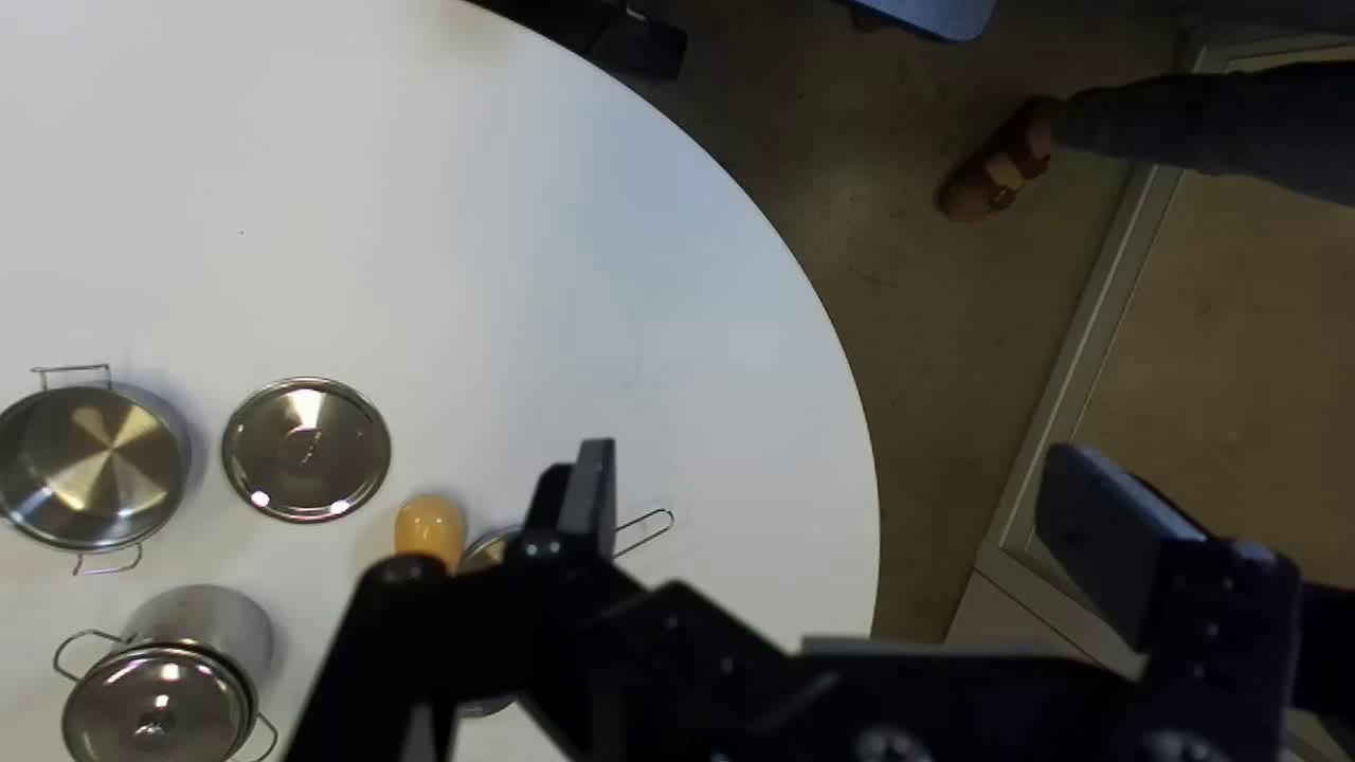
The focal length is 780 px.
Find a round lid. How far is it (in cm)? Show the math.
Pixel: (308, 437)
Endpoints: (306, 378), (306, 521)
Span in the image = 521 − 378 = 143 px
True span ≈ 9.5 cm
Depth = focal length × true span / span in the image = 780 × 9.5 / 143 = 51.8 cm
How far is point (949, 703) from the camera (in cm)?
8.8
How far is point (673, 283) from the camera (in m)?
0.535
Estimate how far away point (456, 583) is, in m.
0.109
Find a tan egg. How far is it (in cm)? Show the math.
Pixel: (430, 522)
Endpoints: (396, 517), (463, 541)
Span in the image = √((463 − 396)² + (541 − 517)²) = 71 px
True span ≈ 4.9 cm
Depth = focal length × true span / span in the image = 780 × 4.9 / 71 = 53.8 cm
